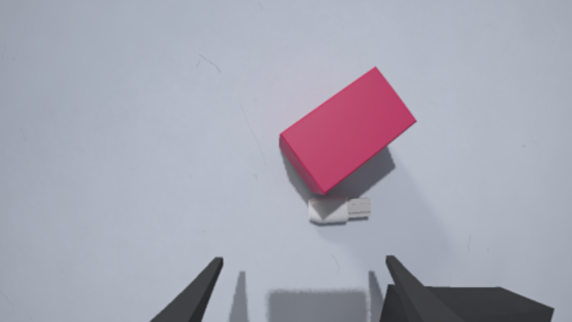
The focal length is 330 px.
Where is the spot at <136, 141> relative to my fingertips, in my own frame?
A: right: 114 mm, up: 48 mm and forward: 63 mm B: right: 114 mm, down: 48 mm and forward: 63 mm C: left: 114 mm, up: 48 mm and forward: 63 mm D: left: 114 mm, down: 48 mm and forward: 63 mm
C
left or right for the block @ <345, 131>
A: right B: left
A
Gripper needs to face the spot at <547, 153>. What's the shift across and up/down?
A: left: 211 mm and down: 34 mm B: right: 211 mm and up: 34 mm C: left: 211 mm and up: 34 mm D: right: 211 mm and down: 34 mm
B
I need the distance between the fingertips and the plug.
A: 54 mm B: 572 mm C: 118 mm D: 260 mm
A
Tell me which way, left or right, the TCP should go for the spot at <242, 244>.
A: right B: left
B
